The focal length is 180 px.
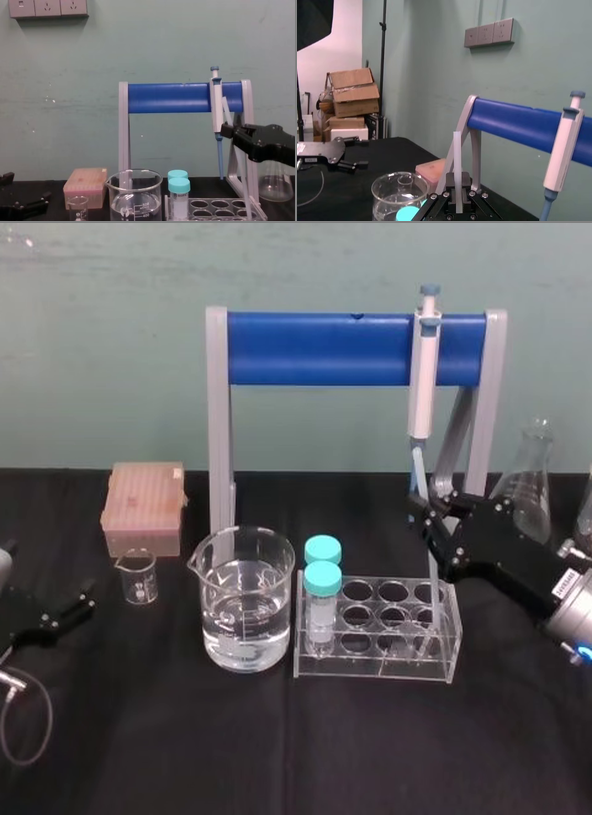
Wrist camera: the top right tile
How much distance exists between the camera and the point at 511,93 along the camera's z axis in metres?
0.763

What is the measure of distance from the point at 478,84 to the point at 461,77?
0.133m

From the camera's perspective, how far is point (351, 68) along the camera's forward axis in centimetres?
241.7

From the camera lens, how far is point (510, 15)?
0.750m

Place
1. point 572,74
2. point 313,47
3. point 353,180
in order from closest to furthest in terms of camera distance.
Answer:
point 353,180
point 572,74
point 313,47

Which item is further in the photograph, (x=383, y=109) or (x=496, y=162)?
(x=383, y=109)

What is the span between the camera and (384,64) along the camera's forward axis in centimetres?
185.5

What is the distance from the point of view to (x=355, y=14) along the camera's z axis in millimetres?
2297

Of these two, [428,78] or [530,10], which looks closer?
[530,10]

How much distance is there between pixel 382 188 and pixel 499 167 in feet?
2.067

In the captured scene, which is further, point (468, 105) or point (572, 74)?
point (572, 74)

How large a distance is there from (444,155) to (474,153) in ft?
2.271

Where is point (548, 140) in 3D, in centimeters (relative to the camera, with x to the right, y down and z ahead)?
(16.5, 4.3, 29.1)

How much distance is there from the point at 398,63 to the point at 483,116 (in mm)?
1383

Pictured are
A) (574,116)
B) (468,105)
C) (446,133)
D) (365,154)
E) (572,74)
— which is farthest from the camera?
(446,133)

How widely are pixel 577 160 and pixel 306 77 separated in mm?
2721

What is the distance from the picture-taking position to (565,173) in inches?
9.81

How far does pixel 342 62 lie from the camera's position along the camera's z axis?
2.341m

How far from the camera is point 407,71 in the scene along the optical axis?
4.858 feet

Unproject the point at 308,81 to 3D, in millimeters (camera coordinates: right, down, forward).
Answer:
(-1679, -387, 2186)

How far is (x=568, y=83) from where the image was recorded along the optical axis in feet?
1.960

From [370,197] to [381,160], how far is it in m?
0.212

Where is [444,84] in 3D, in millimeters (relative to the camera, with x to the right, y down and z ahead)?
(-10, -179, 1108)
